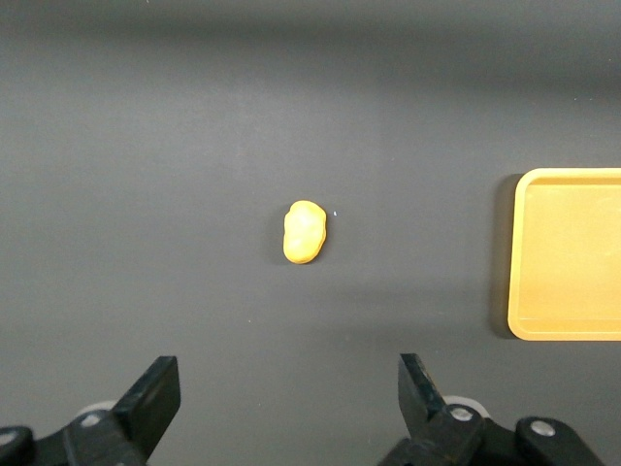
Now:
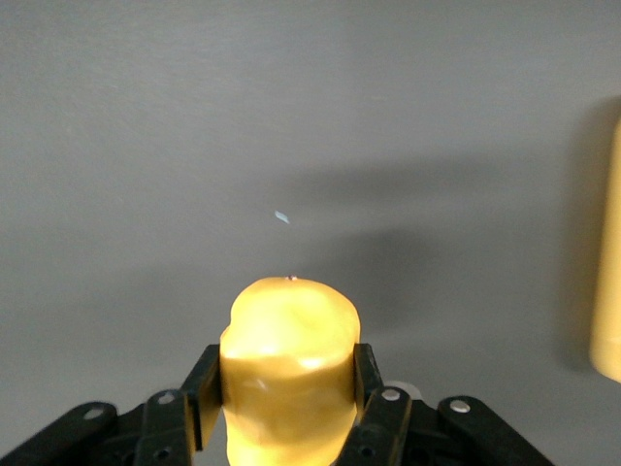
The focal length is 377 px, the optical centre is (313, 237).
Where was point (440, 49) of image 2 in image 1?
[427, 140]
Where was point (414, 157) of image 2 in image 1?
[410, 191]
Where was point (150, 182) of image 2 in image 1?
[272, 186]
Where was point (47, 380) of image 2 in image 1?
[185, 293]
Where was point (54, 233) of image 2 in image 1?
[216, 206]
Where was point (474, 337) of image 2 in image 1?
[439, 303]
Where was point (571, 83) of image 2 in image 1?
[493, 164]
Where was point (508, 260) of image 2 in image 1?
[460, 256]
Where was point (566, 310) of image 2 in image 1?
[494, 293]
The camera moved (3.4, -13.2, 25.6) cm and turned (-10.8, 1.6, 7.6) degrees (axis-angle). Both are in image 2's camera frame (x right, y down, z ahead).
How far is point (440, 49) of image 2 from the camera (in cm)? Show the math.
In image 1: (427, 140)
Lens distortion: small
Without the rotation = (427, 140) rotated by (10.8, -1.6, -7.6) degrees = (404, 46)
Shift in x = 404 - 440 = -36 px
Pixels from centre = 404 - 313 = 91 px
Depth = (focal length * move right - pixels from centre * move ahead) / shift = (377 * 3.4 - 91 * 25.6) / (-36) = (1281.8 - 2329.6) / (-36) = -1047.8 / (-36) = 29.1 cm
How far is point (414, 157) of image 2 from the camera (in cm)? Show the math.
In image 1: (410, 191)
Lens distortion: small
Without the rotation = (410, 191) rotated by (10.8, -1.6, -7.6) degrees = (391, 105)
Shift in y = 105 - 157 = -52 px
Pixels from centre = 105 - 237 = -132 px
Depth = (focal length * move down - pixels from centre * move ahead) / shift = (377 * (-13.2) - (-132) * 25.6) / (-52) = (-4976.4 - (-3379.2)) / (-52) = -1597.2 / (-52) = 30.7 cm
